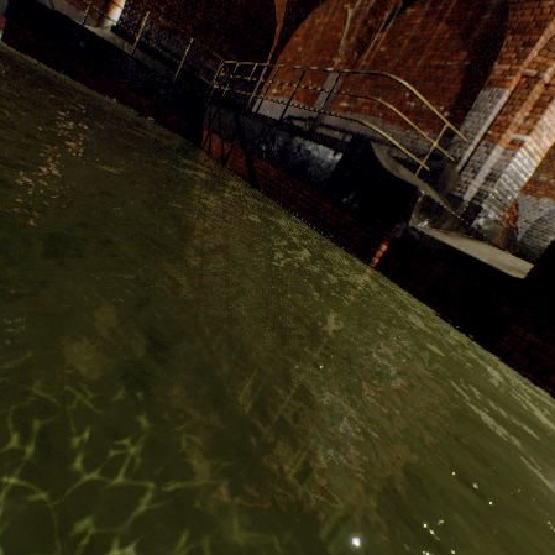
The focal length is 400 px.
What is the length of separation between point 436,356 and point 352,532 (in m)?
2.22

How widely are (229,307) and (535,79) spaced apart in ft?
21.1

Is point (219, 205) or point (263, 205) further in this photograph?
point (219, 205)

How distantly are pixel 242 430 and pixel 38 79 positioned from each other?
9932 mm

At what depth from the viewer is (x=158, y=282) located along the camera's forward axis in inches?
391

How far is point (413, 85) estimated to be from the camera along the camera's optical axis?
339 inches

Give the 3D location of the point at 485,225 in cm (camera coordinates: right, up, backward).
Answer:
(353, 88, -677)

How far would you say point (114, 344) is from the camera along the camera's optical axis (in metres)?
7.48

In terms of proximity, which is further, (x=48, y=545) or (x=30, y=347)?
(x=30, y=347)

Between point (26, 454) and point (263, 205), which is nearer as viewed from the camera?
point (26, 454)

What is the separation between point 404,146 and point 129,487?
7.80m

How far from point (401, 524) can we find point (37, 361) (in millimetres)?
5768

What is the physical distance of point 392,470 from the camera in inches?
171

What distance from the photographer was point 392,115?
8855mm

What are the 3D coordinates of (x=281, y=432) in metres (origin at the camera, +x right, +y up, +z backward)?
(0.05, -2.29, -5.84)

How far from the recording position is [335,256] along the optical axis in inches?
225

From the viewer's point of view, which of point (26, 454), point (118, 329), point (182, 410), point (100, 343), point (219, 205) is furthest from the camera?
point (219, 205)

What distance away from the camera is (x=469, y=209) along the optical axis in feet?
22.1

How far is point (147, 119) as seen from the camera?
11.1m

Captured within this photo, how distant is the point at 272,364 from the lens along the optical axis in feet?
20.1

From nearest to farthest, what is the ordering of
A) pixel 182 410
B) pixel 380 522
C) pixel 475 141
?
1. pixel 380 522
2. pixel 182 410
3. pixel 475 141

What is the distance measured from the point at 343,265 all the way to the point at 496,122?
3.88m

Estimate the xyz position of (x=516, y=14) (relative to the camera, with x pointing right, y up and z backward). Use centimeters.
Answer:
(398, 439, -666)
